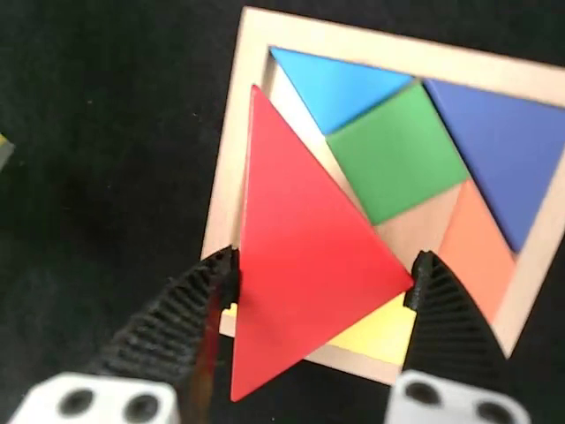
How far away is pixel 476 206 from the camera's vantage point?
141mm

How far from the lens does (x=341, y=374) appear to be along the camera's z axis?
0.174 m

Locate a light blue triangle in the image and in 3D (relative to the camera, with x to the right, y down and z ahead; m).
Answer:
(340, 84), at (0.022, -0.042, 0.138)

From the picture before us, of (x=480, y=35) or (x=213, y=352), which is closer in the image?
(x=213, y=352)

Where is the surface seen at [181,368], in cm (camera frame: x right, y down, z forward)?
(-2.0, 3.3, 8.2)

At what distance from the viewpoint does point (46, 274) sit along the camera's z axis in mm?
183

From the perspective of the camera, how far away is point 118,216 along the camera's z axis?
6.78 inches

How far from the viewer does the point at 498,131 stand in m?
0.136

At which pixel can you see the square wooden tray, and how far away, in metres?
(353,40), 0.135 metres

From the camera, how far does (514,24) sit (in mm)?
134

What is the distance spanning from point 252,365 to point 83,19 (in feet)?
0.471

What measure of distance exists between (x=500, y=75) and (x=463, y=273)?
0.069 meters

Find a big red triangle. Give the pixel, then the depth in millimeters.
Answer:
(300,256), 125 millimeters

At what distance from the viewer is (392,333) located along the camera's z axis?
0.525 ft

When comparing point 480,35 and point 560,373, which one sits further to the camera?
point 560,373

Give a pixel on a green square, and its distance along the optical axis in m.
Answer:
(397,150), 0.138 m

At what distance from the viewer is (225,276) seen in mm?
115

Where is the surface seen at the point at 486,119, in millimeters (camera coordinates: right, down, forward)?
(70, -29, 135)

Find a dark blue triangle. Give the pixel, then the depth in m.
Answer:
(494, 150), 0.138 m

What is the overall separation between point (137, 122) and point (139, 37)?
32mm

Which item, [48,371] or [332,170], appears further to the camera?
[48,371]

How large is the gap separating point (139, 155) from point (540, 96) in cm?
14.8
